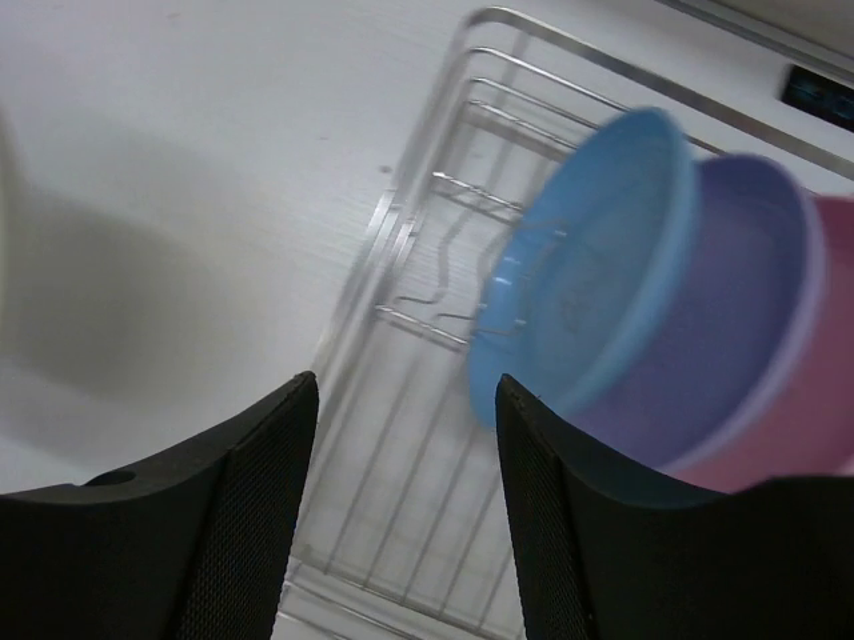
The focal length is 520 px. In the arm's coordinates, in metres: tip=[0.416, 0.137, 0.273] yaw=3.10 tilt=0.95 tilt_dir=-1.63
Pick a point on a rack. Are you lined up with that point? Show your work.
Rack: pixel (404, 519)
Spot straight below the gripper: (409, 371)
Gap right in the picture: about -0.002 m
Gap up in the picture: about -0.114 m
Picture right, in the arm's axes = (cos(yaw), sin(yaw)) = (cos(3.10), sin(3.10)) = (-0.999, 0.042)
Picture up, in the arm's axes = (-sin(yaw), cos(yaw)) = (-0.042, -0.999)
Move = gap right * picture right + gap up * picture up = -0.002 * (-0.999, 0.042) + (-0.114) * (-0.042, -0.999) = (0.007, 0.114) m
Goal = tip + move = (0.416, 0.137) + (0.007, 0.114) = (0.423, 0.251) m
Distance to move = sqrt(0.007^2 + 0.114^2) = 0.114 m
Lined up (within 0.02 m)? 0.114 >= 0.02, so no
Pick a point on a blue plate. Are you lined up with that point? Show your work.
Blue plate: pixel (579, 290)
Spot straight below the gripper: (409, 371)
Gap right in the picture: about 0.102 m
Gap up in the picture: about 0.051 m
Picture right, in the arm's axes = (cos(yaw), sin(yaw)) = (cos(3.10), sin(3.10)) = (-0.999, 0.042)
Picture up, in the arm's axes = (-sin(yaw), cos(yaw)) = (-0.042, -0.999)
Move = gap right * picture right + gap up * picture up = 0.102 * (-0.999, 0.042) + 0.051 * (-0.042, -0.999) = (-0.104, -0.047) m
Goal = tip + move = (0.416, 0.137) + (-0.104, -0.047) = (0.312, 0.090) m
Distance to move = sqrt((-0.104)^2 + (-0.047)^2) = 0.114 m
Lined up (within 0.02 m)? 0.114 >= 0.02, so no
